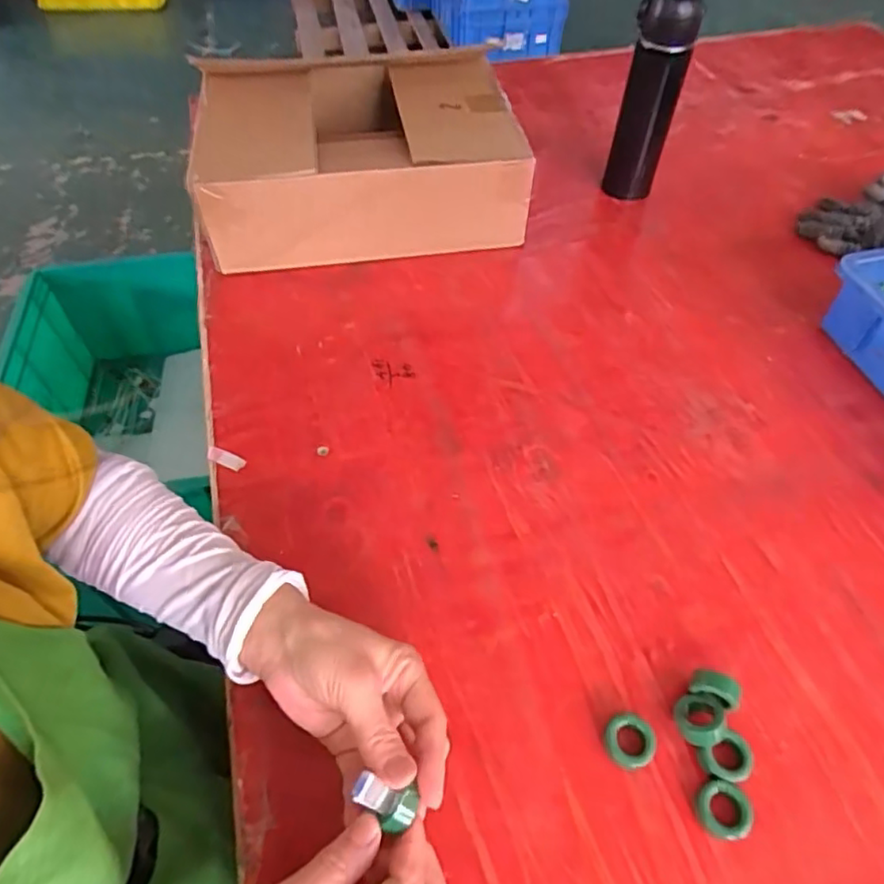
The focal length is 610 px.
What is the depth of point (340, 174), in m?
0.650
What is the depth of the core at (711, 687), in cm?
40.8
